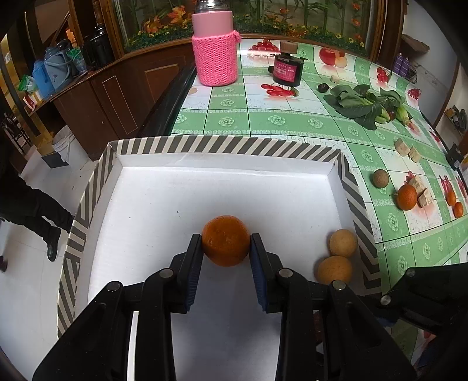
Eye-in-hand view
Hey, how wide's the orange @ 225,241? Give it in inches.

Approximately 1.2 inches.

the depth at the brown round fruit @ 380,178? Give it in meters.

Approximately 0.149 meters.

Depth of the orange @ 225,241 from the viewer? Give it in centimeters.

Approximately 10.5 centimeters.

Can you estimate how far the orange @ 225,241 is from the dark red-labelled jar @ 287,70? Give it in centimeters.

Approximately 31.8 centimeters.

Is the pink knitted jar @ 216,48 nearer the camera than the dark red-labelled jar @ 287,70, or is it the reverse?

The pink knitted jar.

